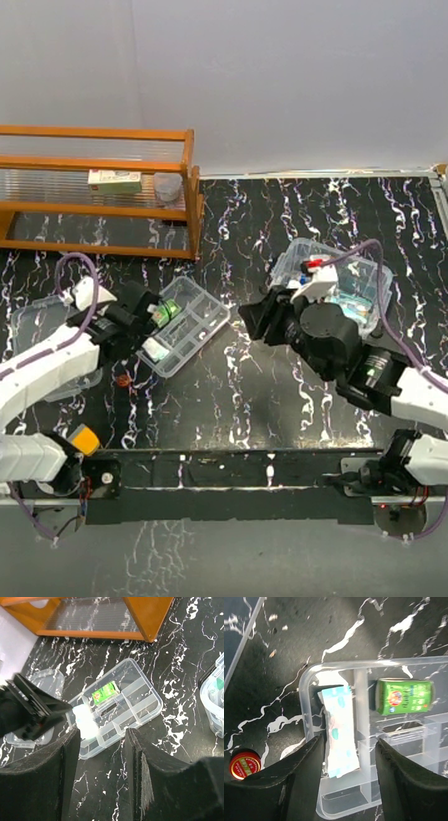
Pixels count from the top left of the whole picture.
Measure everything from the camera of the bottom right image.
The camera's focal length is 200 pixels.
the green packet at x=403, y=696 physical width = 3.5 cm
direct distance the green packet at x=403, y=696–the small red cap at x=244, y=764 = 16.2 cm
length of the green packet at x=403, y=696 = 6.2 cm
